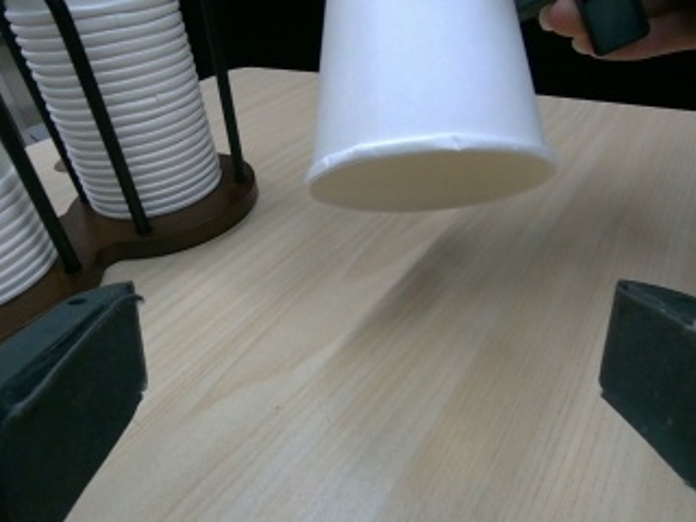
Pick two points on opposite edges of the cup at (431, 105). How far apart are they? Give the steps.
Actual size ≈ 6.4 cm
Endpoints: (318, 105), (536, 105)
Size in pixels = 536 − 318 = 218 px
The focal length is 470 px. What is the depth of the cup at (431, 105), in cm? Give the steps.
Distance = focal length × actual size ÷ size in pixels = 470 × 6.4 ÷ 218 = 13.8 cm
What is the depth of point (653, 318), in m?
0.074
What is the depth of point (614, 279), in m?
0.197
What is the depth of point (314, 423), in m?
0.153
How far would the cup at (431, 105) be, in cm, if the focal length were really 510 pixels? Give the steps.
Distance = focal length × actual size ÷ size in pixels = 510 × 6.4 ÷ 218 = 15.0 cm
